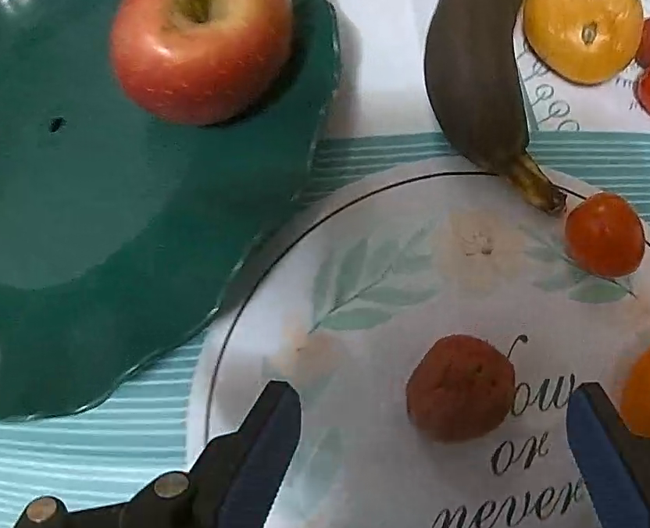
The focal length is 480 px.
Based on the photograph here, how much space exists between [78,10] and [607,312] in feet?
0.94

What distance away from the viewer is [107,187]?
17.2 cm

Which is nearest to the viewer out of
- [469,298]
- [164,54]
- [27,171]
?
[164,54]

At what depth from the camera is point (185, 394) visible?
0.500 feet

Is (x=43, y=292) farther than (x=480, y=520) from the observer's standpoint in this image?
Yes

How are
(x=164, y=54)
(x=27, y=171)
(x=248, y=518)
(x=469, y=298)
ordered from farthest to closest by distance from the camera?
(x=27, y=171)
(x=469, y=298)
(x=164, y=54)
(x=248, y=518)

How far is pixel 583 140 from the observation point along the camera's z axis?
0.558 ft

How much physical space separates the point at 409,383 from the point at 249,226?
0.07 metres

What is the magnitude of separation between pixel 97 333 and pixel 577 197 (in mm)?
177

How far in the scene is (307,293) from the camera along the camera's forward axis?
6.28 inches

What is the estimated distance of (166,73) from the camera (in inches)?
5.25

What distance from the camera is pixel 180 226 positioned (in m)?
0.16

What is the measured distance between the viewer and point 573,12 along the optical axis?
147 mm

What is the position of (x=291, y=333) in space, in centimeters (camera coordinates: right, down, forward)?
(-1.1, 2.3, 15.6)

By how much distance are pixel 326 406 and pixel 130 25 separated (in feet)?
0.45

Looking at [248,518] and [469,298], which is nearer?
[248,518]

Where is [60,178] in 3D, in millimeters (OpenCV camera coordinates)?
(-111, -34, 175)

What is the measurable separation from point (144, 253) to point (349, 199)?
74 mm

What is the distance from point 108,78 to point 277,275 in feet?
0.40

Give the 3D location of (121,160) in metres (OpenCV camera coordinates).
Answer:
(-0.082, -0.040, 0.175)

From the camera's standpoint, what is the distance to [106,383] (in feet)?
0.43

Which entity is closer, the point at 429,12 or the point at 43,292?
the point at 43,292

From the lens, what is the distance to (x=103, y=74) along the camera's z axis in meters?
0.19
